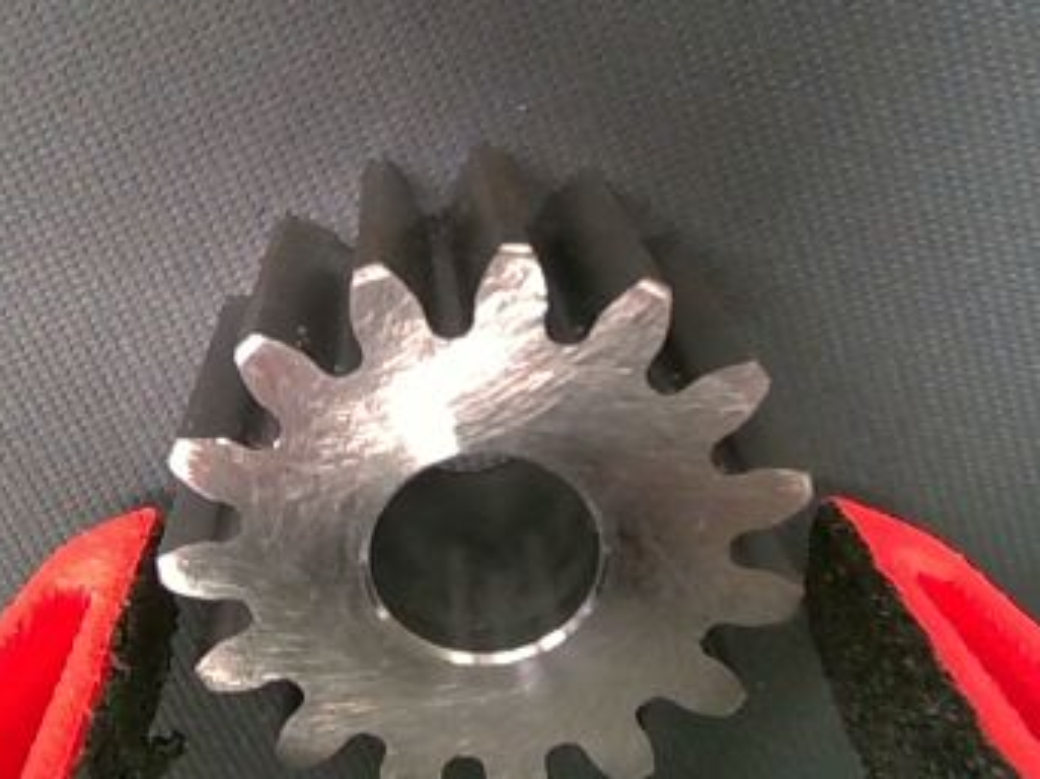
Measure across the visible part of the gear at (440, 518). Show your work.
Physical size ≈ 4.3 cm
Edges: (215, 690), (699, 321)
Size in pixels = √((699 − 215)² + (690 − 321)²) = 609 px
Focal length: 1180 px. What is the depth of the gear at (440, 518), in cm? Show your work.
Depth = focal length × physical size / size in pixels = 1180 × 4.3 / 609 = 8.3 cm
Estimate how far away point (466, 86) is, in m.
0.089
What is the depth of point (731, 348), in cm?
7.8
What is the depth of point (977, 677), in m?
0.072
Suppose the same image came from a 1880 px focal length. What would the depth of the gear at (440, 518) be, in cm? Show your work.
Depth = focal length × physical size / size in pixels = 1880 × 4.3 / 609 = 13.3 cm
